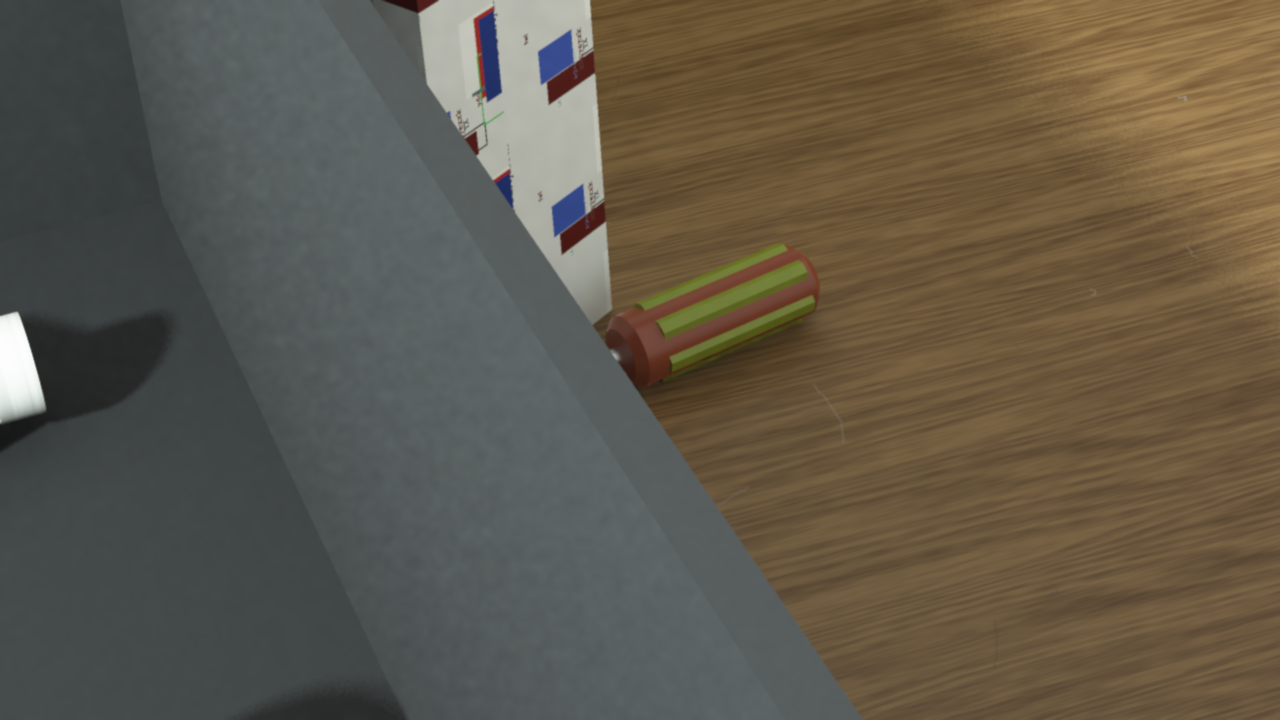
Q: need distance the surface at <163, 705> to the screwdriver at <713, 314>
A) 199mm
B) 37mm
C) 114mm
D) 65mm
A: A
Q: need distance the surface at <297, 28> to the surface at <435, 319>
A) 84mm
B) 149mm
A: A
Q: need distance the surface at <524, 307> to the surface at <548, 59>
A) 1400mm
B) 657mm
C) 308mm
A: C
